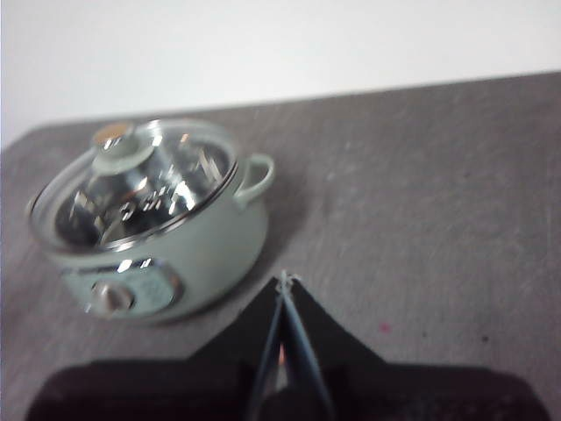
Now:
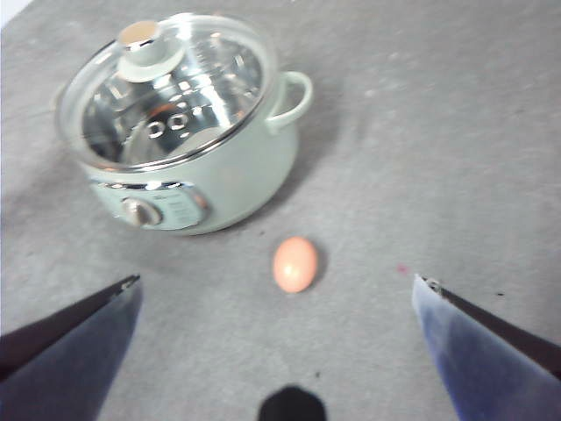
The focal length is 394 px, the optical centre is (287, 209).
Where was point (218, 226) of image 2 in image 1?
[193, 307]
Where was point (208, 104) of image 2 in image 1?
[181, 197]
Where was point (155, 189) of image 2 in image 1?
[126, 270]
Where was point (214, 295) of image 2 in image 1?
hidden
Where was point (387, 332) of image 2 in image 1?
hidden
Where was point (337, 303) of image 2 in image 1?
hidden
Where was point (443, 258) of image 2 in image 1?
[423, 311]
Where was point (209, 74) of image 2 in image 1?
[180, 172]
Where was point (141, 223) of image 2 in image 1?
[112, 309]
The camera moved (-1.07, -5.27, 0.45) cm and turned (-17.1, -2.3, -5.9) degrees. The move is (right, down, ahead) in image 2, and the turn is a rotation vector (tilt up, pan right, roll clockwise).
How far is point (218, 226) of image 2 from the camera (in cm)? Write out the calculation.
In image 1: (193, 307)
Lens distortion: small
With the camera's turn undone = (193, 307) rotated by (17.1, 2.3, 5.9) degrees = (208, 178)
Disparity in y = 178 - 226 = -48 px
Pixels from centre = 178 - 209 = -31 px
Depth = (focal length * move down - pixels from centre * move ahead) / disparity = (394 * (-5.27) - (-31) * 0.45) / (-48) = (-2076.38 - (-13.95)) / (-48) = -2062.43 / (-48) = 43.0 cm
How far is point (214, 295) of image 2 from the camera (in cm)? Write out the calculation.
In image 1: hidden, so can't triangulate
Depth by eye ≈ 42.4 cm
